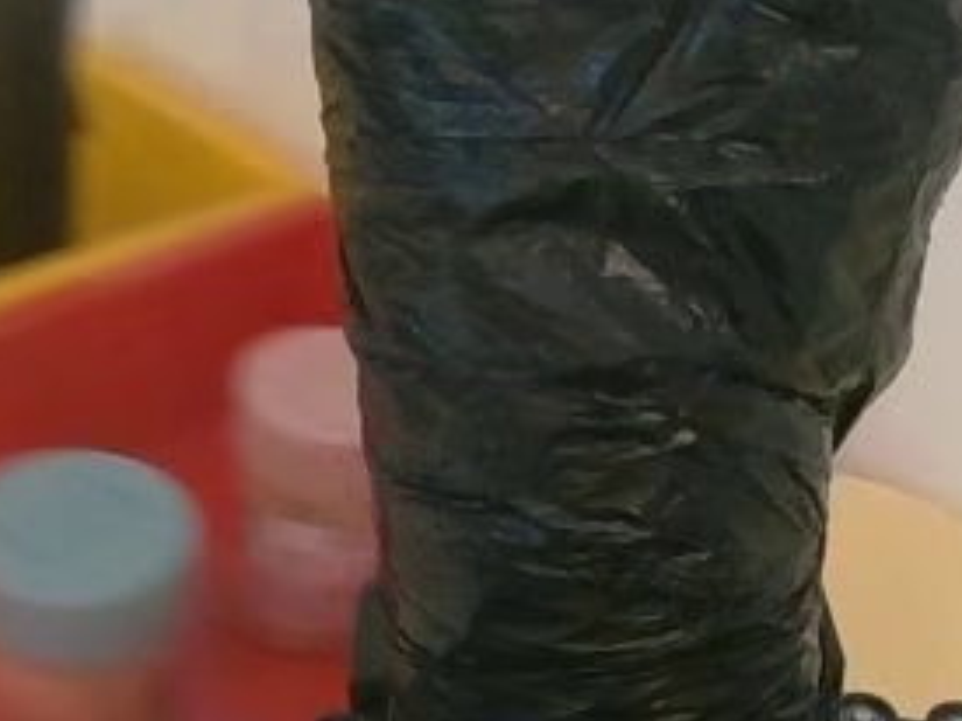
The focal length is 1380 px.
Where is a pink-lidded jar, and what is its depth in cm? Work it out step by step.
Location: (295, 386)
Endpoints: (301, 327), (307, 649)
Size in pixels = √((307 − 301)² + (649 − 327)²) = 322 px
Real size ≈ 8.6 cm
Depth = focal length × real size ÷ size in pixels = 1380 × 8.6 ÷ 322 = 36.9 cm
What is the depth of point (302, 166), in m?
0.503
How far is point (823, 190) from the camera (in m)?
0.103
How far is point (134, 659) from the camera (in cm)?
29.3
